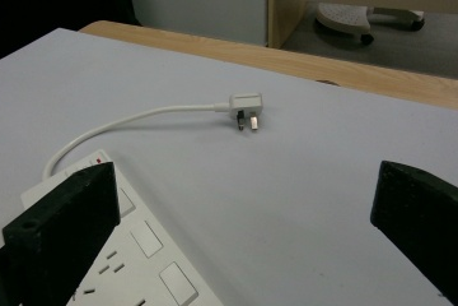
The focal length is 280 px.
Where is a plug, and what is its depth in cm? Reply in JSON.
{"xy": [244, 102], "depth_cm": 29.4}
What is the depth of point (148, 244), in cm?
20.6
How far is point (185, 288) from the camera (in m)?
0.182
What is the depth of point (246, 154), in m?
0.287
